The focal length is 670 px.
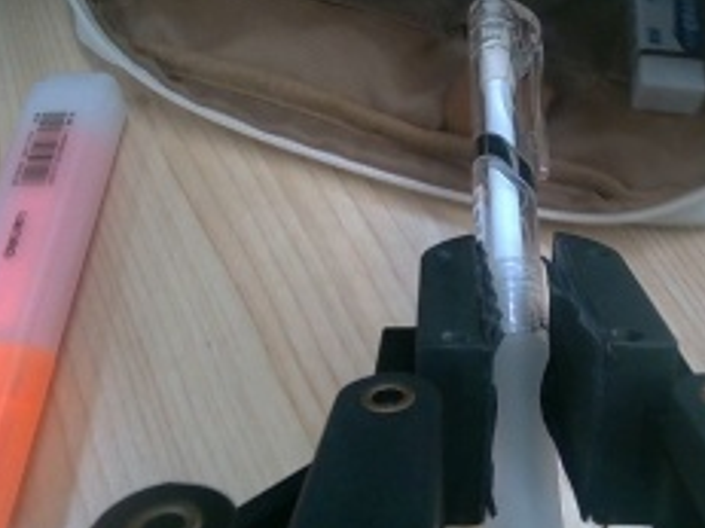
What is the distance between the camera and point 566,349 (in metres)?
0.08

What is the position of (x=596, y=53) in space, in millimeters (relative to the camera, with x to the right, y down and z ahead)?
(66, -57, 171)

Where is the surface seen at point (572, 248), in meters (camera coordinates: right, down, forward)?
(0.031, -0.002, 0.091)

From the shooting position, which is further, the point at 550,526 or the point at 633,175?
the point at 633,175

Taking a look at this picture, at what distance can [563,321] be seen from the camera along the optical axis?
0.08 metres

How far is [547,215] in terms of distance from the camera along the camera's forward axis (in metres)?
0.16

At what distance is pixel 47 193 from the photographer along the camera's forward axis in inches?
6.87

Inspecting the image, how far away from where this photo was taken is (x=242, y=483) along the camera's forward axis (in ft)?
0.50

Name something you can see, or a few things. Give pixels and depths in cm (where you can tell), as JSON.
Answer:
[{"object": "clear pen", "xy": [508, 175]}, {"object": "white eraser", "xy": [669, 59], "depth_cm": 15.6}, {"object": "highlighter", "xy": [1, 300], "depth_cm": 16.2}, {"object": "open case", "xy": [422, 56], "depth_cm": 17.9}]

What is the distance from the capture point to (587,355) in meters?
0.07

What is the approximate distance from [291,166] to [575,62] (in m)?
0.08

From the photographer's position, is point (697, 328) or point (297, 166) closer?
point (697, 328)

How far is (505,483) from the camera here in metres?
0.08

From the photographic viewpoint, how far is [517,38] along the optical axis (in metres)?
0.13

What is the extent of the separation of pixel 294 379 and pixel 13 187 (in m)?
0.09

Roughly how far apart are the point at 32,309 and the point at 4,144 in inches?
2.56

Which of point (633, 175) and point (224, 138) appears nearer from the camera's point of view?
point (633, 175)
